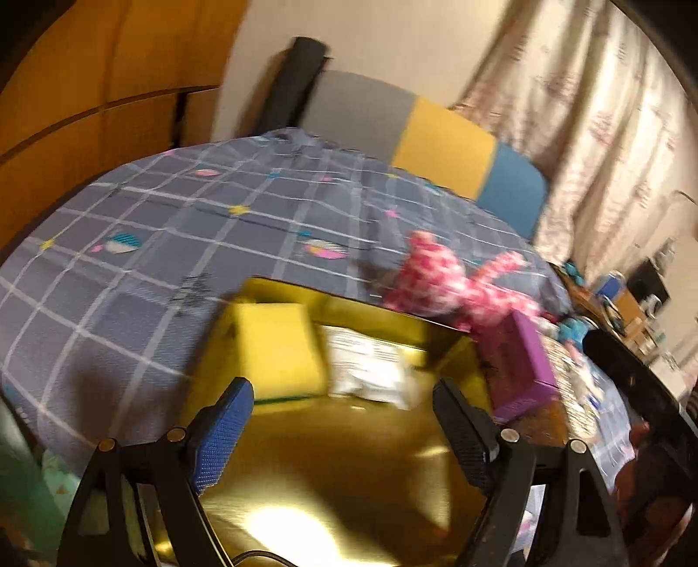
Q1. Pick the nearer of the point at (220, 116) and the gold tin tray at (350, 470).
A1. The gold tin tray at (350, 470)

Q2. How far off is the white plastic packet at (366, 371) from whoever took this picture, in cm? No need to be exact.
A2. 26 cm

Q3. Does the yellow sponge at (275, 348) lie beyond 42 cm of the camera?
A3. No

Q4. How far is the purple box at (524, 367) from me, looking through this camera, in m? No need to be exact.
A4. 0.22 m

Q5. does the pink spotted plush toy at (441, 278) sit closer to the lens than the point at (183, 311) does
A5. No

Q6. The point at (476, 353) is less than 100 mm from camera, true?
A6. No

